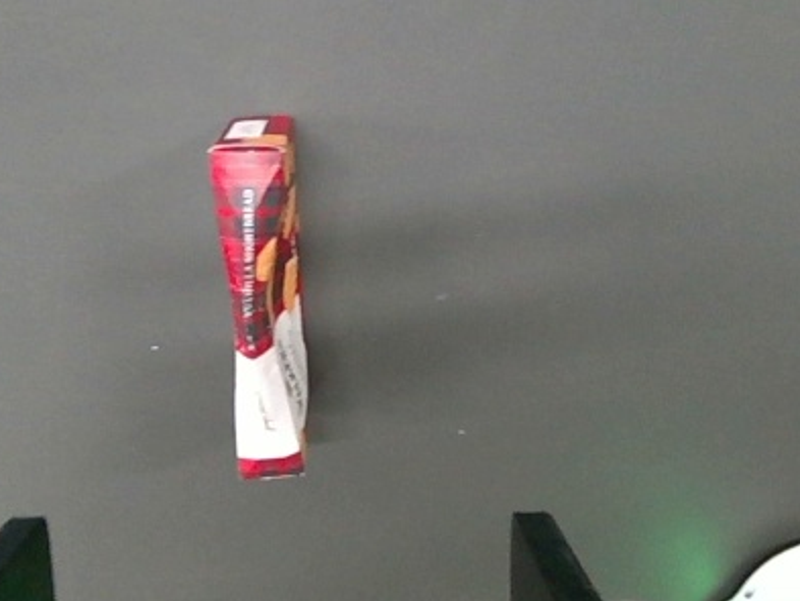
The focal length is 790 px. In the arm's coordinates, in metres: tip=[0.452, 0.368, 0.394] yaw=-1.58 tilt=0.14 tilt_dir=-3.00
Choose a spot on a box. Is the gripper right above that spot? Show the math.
Box: at (253, 157)
Spot straight below the gripper: (299, 173)
Error right in the image ≈ -0.024 m
Error up in the image ≈ 0.028 m
Image right, in the arm's axes = (cos(yaw), sin(yaw)) = (cos(-1.58), sin(-1.58)) = (-0.009, -1.000)
Image up, in the arm's axes = (-sin(yaw), cos(yaw)) = (1.000, -0.009)
Move = error right × image right + error up × image up = -0.024 × (-0.009, -1.000) + 0.028 × (1.000, -0.009) = (0.028, 0.024) m
Target = tip + move = (0.452, 0.368) + (0.028, 0.024) = (0.480, 0.392) m
Length of the move = √(0.028² + 0.024²) = 0.037 m
Lined up (within 0.02 m)? 0.037 ≥ 0.02, so no
